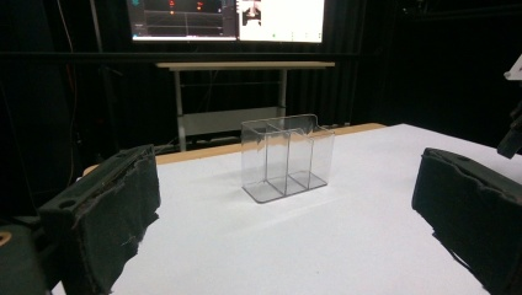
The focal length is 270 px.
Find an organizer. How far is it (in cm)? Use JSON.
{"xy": [286, 164], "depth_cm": 36.5}
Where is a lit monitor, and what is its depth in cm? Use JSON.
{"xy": [227, 19], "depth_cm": 165.2}
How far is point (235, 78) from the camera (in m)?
2.174
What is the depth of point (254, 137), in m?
0.348
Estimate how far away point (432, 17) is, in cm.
129.6
